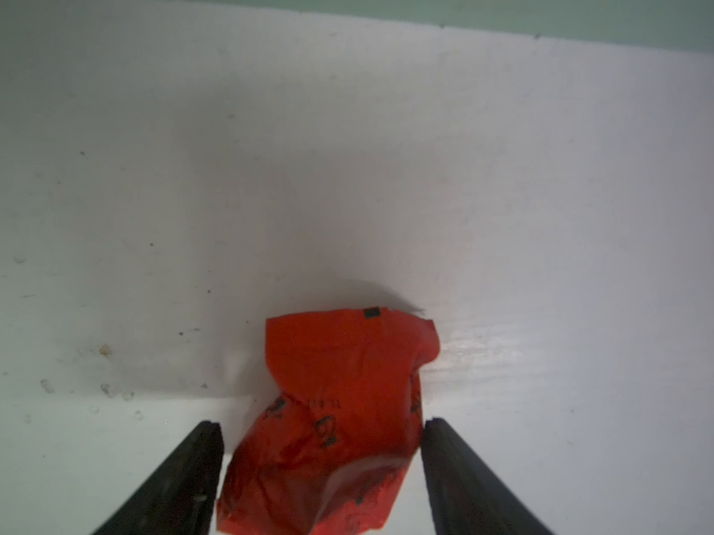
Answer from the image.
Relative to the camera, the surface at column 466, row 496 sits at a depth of 7.2cm.
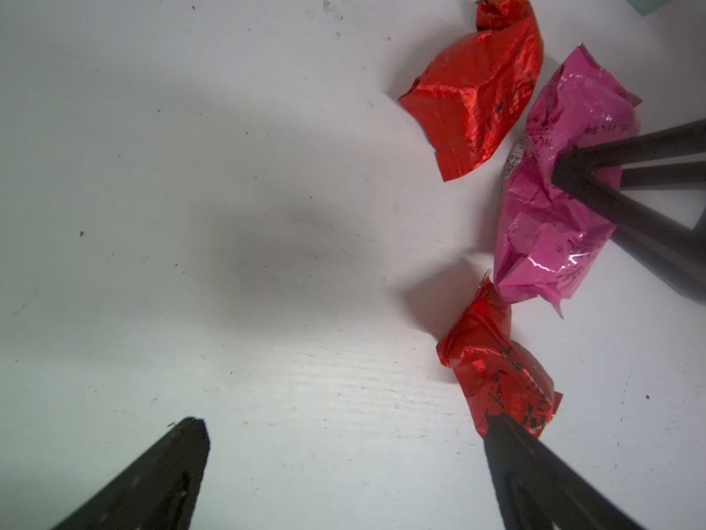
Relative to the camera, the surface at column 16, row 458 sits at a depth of 13.4cm.
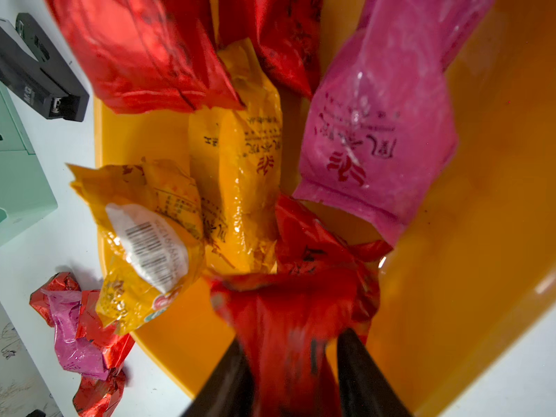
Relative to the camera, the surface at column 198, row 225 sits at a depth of 11.1cm.
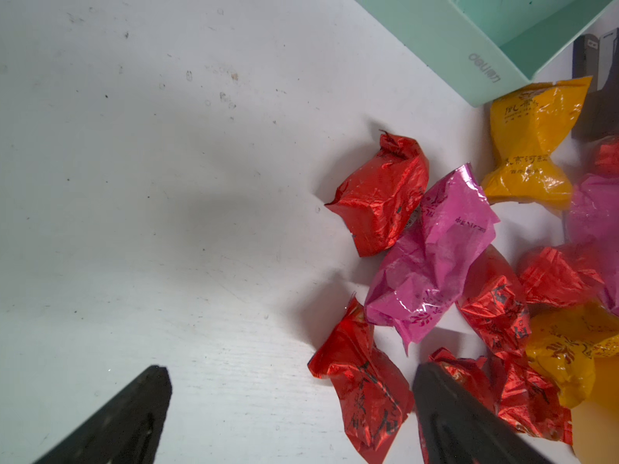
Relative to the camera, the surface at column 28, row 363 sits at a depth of 12.8cm.
